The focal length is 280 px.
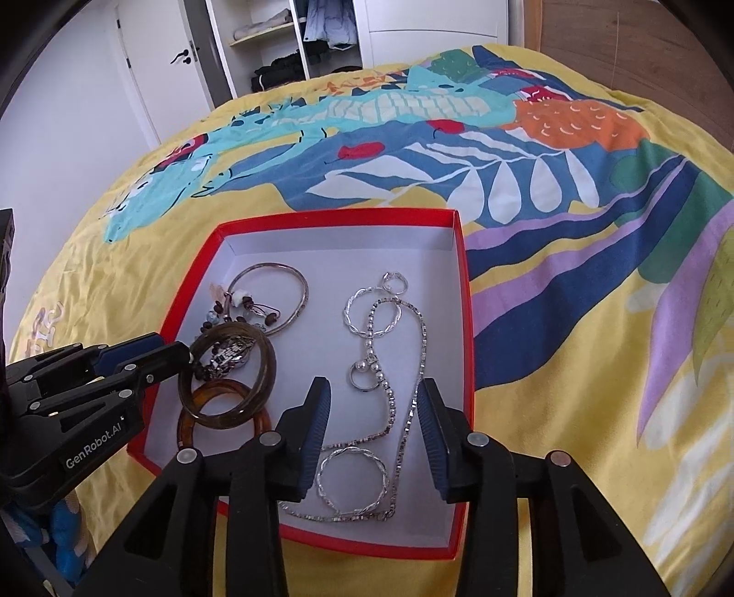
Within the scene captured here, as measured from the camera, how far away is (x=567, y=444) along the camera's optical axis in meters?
0.11

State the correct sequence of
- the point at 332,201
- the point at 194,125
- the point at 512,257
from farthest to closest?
the point at 194,125
the point at 332,201
the point at 512,257

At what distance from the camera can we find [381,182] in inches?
10.35

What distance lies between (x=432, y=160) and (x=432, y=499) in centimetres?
31.0

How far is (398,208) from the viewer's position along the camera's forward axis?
19.0 centimetres

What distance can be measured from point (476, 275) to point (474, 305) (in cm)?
2.6

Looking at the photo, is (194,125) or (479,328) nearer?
(479,328)

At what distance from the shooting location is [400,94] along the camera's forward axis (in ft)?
1.56

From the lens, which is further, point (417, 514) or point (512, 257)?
point (512, 257)

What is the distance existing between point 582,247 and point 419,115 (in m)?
0.35

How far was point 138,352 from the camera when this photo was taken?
134mm

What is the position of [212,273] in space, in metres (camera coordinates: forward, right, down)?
(0.215, -0.139, -0.035)

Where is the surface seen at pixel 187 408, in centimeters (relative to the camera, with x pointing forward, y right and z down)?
(14.7, -12.0, 6.1)

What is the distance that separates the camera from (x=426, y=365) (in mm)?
165

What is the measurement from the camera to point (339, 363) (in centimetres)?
17.4

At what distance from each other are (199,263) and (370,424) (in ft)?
0.60

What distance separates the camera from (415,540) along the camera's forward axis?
0.11 meters
